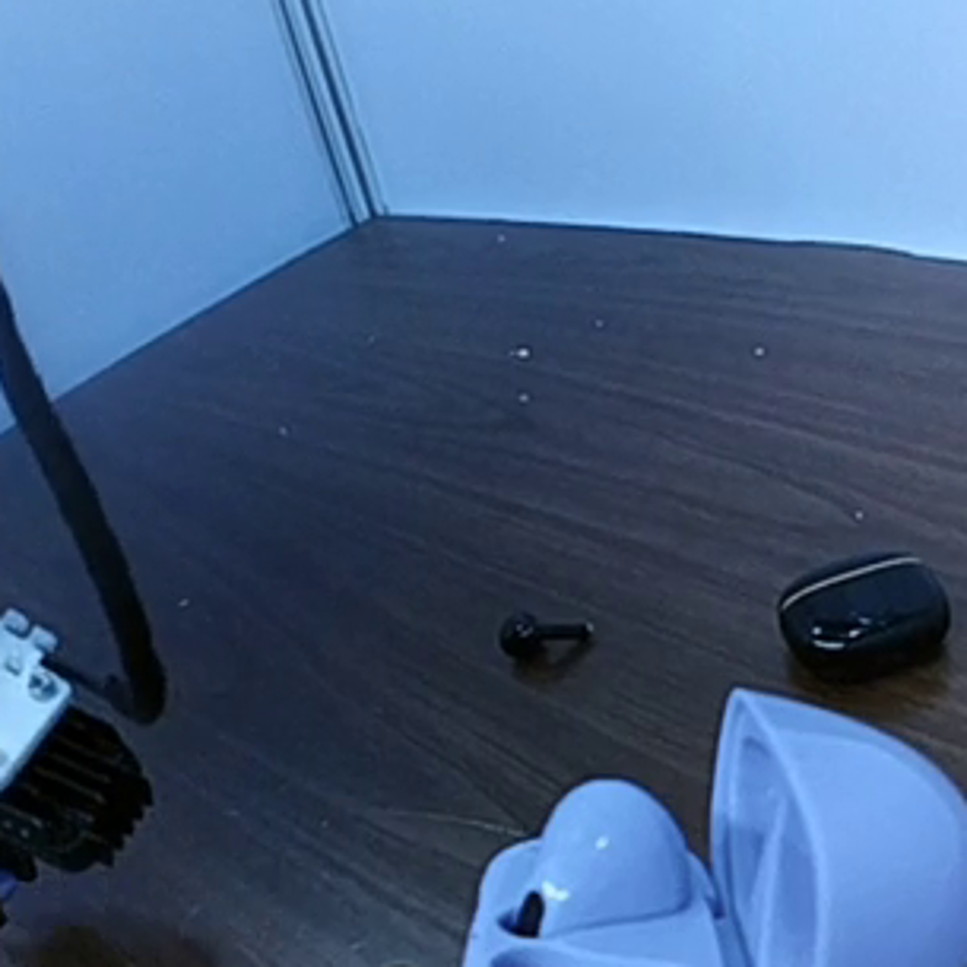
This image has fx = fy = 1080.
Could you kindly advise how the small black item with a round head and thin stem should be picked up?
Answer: Please grip it lightly by the stem, as it is small and could easily slip or be damaged.
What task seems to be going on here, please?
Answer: Handling or sorting earbuds and their cases
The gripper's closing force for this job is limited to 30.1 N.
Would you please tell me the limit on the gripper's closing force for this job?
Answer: The gripper's closing force is limited to 30.1 N.
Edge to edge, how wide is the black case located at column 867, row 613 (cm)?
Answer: around 5.4 cm
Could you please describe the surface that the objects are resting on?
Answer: The objects are resting on a dark brown surface with a wood-grain look.
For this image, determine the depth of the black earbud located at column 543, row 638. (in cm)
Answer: around 37.9 cm
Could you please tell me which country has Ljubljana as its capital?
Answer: Ljubljana is the capital of Slovenia.
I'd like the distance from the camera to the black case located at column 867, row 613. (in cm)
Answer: around 32.3 cm
